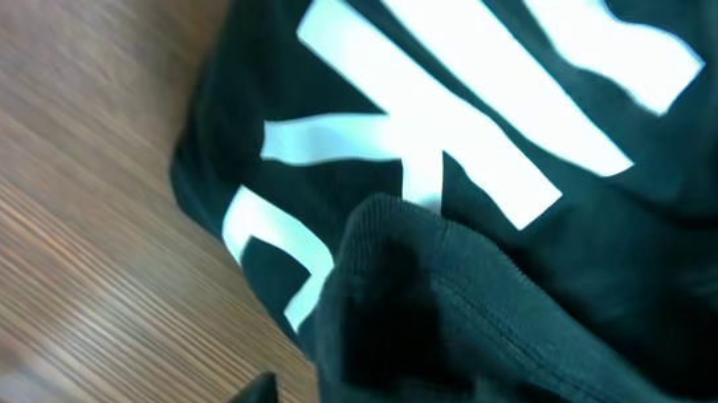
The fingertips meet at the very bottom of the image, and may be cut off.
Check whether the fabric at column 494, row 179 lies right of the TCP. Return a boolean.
True
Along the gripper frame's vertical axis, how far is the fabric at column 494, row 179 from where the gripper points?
Up: 3.4cm.
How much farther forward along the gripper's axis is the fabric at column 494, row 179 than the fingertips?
5.0cm.
